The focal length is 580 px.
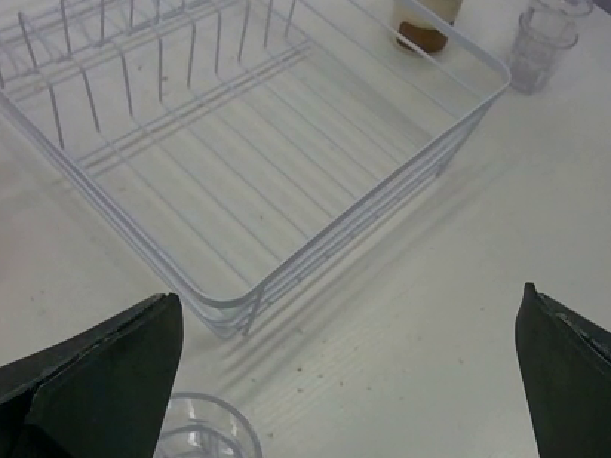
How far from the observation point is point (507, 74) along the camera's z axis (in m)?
0.45

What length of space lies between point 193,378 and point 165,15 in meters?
0.39

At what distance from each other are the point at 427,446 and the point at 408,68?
38.7cm

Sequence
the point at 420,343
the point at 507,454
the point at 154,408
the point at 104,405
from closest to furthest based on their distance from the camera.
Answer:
the point at 104,405 → the point at 154,408 → the point at 507,454 → the point at 420,343

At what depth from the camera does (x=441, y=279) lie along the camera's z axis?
0.47 meters

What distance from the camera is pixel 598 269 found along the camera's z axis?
486mm

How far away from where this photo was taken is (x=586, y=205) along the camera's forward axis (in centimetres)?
52.6

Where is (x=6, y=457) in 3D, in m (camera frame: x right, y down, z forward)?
(-0.041, 0.032, 0.085)

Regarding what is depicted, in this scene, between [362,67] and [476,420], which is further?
[362,67]

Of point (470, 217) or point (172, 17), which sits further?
point (172, 17)

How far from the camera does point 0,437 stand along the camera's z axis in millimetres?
84

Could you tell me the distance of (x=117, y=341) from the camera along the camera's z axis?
11.8 centimetres

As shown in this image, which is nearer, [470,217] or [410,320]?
[410,320]

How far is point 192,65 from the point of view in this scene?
57.8 cm

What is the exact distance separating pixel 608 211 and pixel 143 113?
0.44 meters

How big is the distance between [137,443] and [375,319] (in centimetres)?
33.1

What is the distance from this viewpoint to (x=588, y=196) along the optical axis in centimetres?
53.2

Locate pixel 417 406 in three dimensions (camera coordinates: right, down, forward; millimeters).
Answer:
(81, 128, 407)

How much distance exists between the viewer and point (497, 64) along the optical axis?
45.8 centimetres

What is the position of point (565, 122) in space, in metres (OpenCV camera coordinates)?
(0.276, -0.114, 0.586)

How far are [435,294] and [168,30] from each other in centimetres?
37.8

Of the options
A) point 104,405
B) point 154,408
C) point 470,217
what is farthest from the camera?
point 470,217

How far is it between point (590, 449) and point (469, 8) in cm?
68.1
